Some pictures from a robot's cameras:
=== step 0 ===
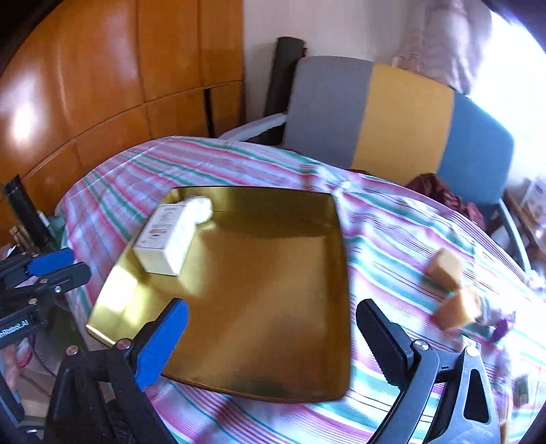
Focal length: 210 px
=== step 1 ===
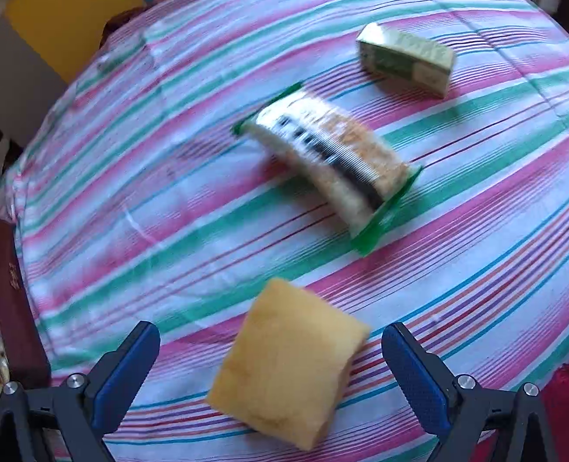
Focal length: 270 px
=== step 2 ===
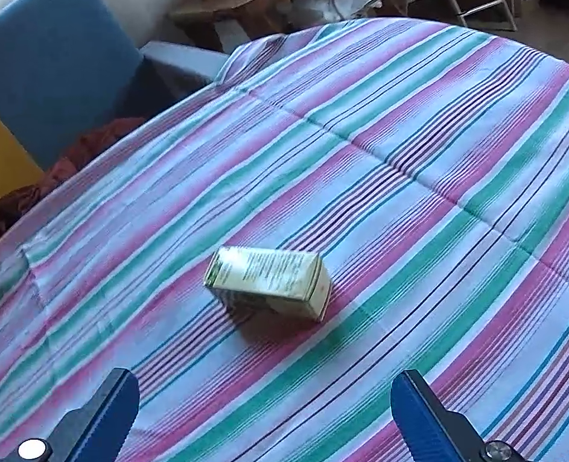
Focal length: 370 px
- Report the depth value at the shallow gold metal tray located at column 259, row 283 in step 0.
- Roughly 26.1 centimetres
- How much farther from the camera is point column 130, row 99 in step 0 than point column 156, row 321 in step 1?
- 46.4 centimetres
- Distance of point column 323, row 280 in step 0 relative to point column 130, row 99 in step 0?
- Roughly 104.4 centimetres
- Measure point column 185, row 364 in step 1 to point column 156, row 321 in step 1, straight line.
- Roughly 3.7 centimetres
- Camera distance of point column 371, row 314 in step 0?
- Roughly 9.0 centimetres
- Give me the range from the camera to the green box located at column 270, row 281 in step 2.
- Roughly 20.7 centimetres
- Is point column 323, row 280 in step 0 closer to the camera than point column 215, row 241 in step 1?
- No
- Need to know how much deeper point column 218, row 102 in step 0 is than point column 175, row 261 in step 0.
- Roughly 80.1 centimetres
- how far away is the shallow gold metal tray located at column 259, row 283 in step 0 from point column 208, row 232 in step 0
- Roughly 12.7 centimetres
